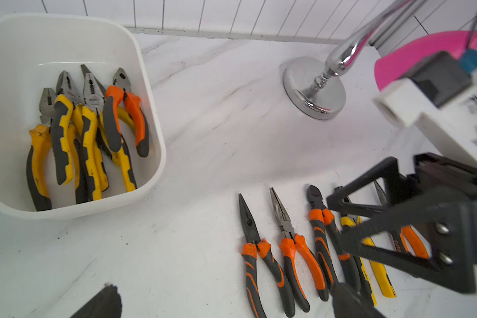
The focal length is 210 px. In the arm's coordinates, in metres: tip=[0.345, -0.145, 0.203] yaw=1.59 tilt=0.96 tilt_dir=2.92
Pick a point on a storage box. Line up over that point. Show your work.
Storage box: pixel (59, 42)
Going straight down, the gripper lands at: (169, 286)
Gap right in the image ≈ -0.185 m
Gap up in the image ≈ 0.287 m
Image right, in the arm's axes = (cos(yaw), sin(yaw)) = (cos(1.59), sin(1.59)) = (-0.019, 1.000)
Image up, in the arm's axes = (-sin(yaw), cos(yaw)) = (-1.000, -0.019)
Move = gap right * image right + gap up * image up = -0.185 * (-0.019, 1.000) + 0.287 * (-1.000, -0.019) = (-0.283, -0.190) m
Goal = tip + move = (0.345, -0.145) + (-0.283, -0.190) = (0.062, -0.335) m
Distance to move = sqrt((-0.283)^2 + (-0.190)^2) = 0.341 m
Already lined up (within 0.02 m)? 0.341 >= 0.02, so no
